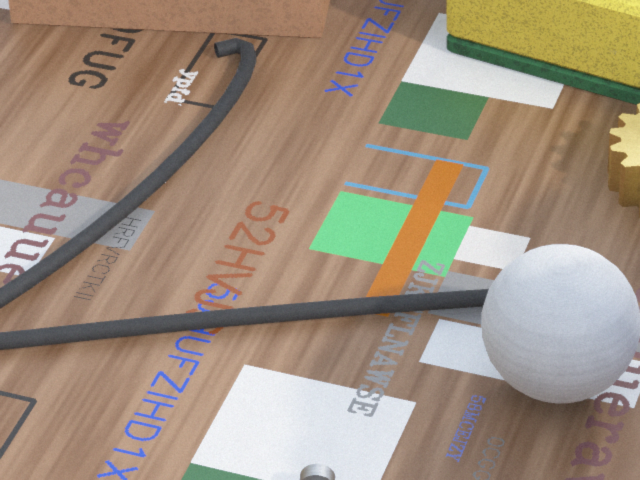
| the ball at (561, 323) camera distance | 623 mm |
| range to the point at (477, 16) | 764 mm |
| the point at (234, 305) z distance from camera | 687 mm |
| camera depth of the point at (612, 373) | 632 mm |
| viewer distance to the point at (604, 30) | 742 mm |
